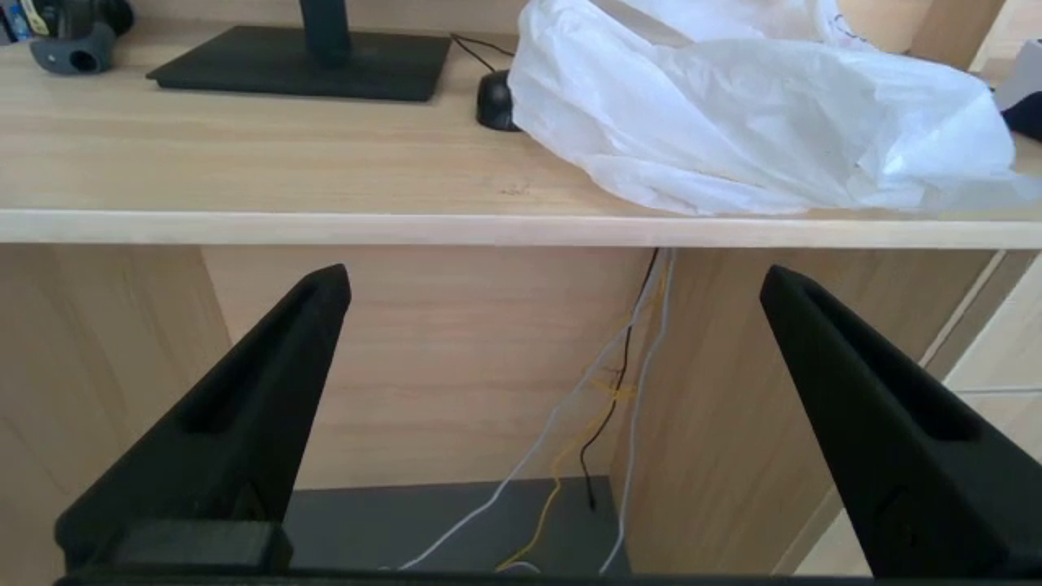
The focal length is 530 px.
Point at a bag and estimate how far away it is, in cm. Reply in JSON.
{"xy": [725, 106], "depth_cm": 26.8}
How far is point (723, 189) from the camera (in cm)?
29.2
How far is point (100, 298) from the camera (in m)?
0.576
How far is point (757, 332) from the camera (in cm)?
62.9
